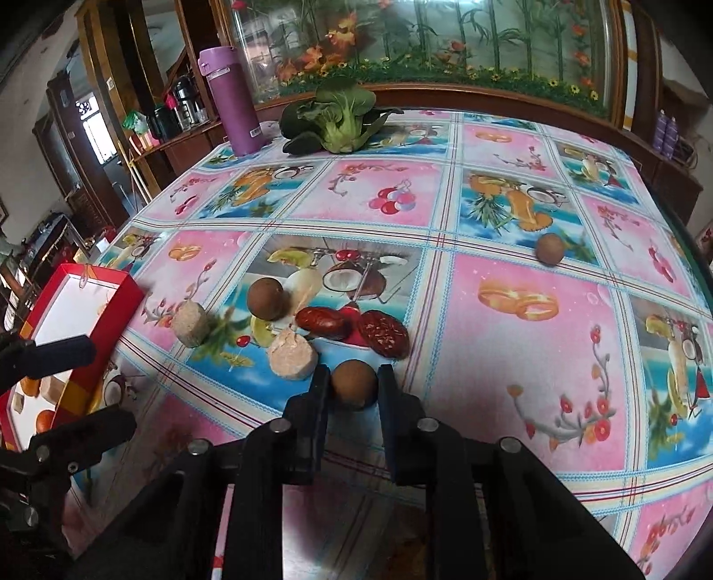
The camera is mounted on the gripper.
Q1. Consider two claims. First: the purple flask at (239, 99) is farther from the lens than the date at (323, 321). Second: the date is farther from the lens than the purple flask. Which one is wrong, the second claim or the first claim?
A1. the second claim

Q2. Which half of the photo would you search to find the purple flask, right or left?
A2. left

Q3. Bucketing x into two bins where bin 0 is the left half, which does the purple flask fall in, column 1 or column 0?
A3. column 0

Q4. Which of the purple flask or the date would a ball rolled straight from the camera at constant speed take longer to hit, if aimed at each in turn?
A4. the purple flask

